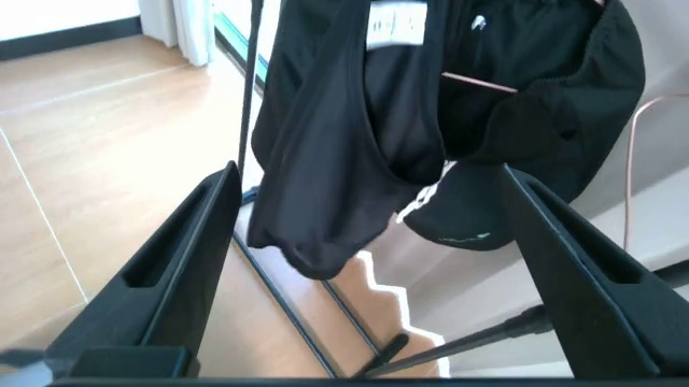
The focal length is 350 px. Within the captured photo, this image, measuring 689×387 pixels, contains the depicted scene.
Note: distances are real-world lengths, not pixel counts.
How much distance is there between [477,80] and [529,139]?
9.2 cm

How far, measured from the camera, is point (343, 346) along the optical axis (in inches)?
42.95

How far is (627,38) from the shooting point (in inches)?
13.72

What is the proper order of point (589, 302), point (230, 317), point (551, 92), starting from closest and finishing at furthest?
point (589, 302)
point (551, 92)
point (230, 317)

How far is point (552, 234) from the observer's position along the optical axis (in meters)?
0.110

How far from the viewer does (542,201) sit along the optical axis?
0.124 meters

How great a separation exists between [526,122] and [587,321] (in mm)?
349

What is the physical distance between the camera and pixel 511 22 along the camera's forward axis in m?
0.375

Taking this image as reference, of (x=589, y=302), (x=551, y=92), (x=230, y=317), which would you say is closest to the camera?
(x=589, y=302)

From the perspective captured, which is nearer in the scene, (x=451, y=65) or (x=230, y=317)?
(x=451, y=65)

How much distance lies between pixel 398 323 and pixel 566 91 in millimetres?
982

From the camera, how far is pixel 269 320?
3.510 feet

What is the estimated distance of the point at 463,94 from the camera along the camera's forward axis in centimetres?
43.0

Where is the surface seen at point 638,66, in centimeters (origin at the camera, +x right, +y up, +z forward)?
(31.8, 13.5, 36.5)

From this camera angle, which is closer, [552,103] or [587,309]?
[587,309]

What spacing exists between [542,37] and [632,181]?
0.303 meters

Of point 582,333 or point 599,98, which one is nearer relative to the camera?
point 582,333

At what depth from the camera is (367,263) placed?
1.257 metres

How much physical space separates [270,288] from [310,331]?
184mm

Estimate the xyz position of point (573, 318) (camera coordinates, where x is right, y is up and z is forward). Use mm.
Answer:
(70, -38, 103)

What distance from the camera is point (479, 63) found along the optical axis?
1.308ft

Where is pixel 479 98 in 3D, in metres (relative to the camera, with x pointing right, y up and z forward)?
(0.171, 0.117, 0.427)

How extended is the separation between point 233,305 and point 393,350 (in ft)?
1.745
